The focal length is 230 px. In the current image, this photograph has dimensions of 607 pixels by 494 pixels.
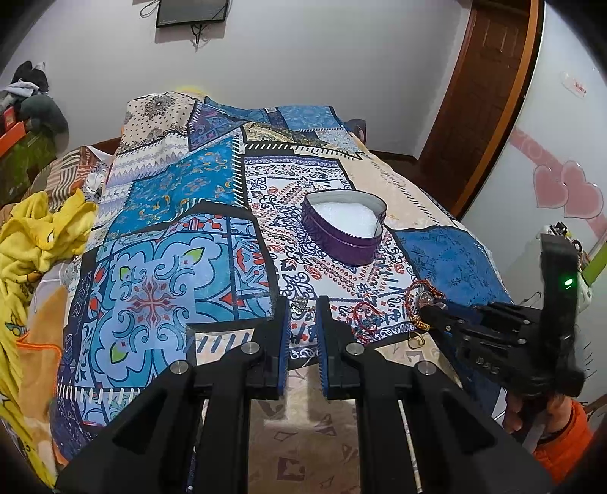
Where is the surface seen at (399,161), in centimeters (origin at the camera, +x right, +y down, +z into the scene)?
(96.2, -83.3, 209.6)

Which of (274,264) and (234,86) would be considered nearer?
(274,264)

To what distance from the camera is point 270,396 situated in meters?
0.066

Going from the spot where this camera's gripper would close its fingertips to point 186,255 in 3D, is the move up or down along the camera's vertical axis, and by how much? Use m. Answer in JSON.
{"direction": "up", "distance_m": 0.026}

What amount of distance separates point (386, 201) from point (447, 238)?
114mm

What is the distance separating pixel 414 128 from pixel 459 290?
220.1 cm

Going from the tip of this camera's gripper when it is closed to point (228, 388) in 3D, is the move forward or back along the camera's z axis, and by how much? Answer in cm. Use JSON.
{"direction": "back", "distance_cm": 7.2}

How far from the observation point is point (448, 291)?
8.96 inches

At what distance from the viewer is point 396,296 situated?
21.0cm

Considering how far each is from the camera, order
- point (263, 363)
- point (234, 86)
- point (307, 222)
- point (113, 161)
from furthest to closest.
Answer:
1. point (234, 86)
2. point (113, 161)
3. point (307, 222)
4. point (263, 363)

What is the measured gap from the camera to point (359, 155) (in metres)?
0.469

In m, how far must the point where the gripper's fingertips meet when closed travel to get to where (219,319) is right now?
0.067

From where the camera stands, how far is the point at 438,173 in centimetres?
180.1

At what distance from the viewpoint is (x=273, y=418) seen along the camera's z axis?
0.113 metres

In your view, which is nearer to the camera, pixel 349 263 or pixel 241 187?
pixel 349 263

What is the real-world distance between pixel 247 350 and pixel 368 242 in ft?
0.559

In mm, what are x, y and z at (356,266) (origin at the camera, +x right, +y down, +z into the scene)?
(56, 23, 239)

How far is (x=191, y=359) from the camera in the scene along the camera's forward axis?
0.431 ft

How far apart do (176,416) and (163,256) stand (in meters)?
0.146

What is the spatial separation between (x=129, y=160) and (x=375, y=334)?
0.603m

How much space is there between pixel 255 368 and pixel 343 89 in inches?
70.67

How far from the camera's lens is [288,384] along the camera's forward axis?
133 mm

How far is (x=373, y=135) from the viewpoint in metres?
1.817

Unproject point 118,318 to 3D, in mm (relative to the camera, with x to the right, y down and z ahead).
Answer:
(-140, 56, 128)

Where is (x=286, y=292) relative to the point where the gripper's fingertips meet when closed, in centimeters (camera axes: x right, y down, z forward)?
(-1.3, 0.1, 4.3)

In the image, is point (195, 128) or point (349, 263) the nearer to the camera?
point (349, 263)

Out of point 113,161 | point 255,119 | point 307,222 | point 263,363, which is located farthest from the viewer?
point 255,119
